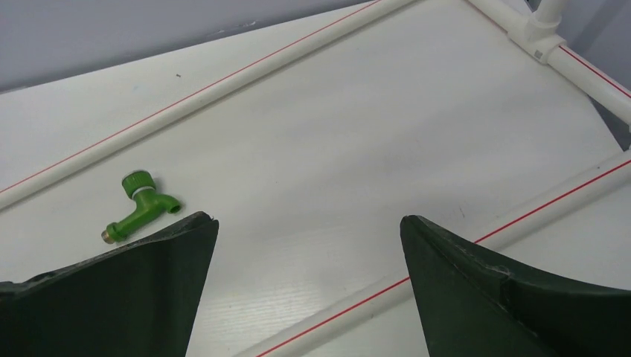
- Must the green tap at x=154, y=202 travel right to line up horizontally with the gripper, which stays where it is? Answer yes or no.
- Yes
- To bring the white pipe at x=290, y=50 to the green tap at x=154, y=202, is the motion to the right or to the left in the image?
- Left
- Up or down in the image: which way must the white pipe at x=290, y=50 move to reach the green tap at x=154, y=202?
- Down
